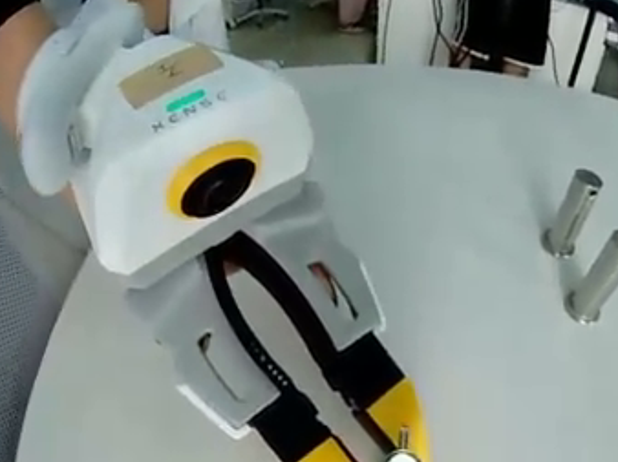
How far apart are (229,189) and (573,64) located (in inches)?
83.01

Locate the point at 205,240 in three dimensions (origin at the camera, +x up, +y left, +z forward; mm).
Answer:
(-2, 34, 124)

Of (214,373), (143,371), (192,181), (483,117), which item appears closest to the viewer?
(192,181)

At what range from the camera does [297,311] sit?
0.468 ft

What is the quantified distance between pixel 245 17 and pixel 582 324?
4597 millimetres

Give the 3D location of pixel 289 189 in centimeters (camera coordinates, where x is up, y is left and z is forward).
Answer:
(1.5, 0.7, 13.4)

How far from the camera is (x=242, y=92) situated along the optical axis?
8.6 cm

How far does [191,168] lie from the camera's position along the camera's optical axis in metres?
0.087

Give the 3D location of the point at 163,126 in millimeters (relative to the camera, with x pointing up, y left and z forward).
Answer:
(24, 32, 80)

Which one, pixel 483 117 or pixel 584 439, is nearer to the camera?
pixel 584 439

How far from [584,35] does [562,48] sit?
17.8 centimetres

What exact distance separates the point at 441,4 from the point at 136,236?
1730mm

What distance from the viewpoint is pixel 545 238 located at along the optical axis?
0.787 feet

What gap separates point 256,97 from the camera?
0.087 meters

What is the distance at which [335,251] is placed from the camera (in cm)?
14.6

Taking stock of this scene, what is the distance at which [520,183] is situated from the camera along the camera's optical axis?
28.9cm

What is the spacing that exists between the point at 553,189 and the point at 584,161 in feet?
0.266

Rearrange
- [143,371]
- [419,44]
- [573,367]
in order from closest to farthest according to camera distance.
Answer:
1. [573,367]
2. [143,371]
3. [419,44]

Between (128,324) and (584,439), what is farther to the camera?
(128,324)

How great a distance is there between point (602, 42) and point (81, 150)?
2224mm

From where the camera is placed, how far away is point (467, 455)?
0.148 meters

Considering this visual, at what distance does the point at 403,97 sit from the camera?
41.6 cm

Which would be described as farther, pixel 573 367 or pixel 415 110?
pixel 415 110
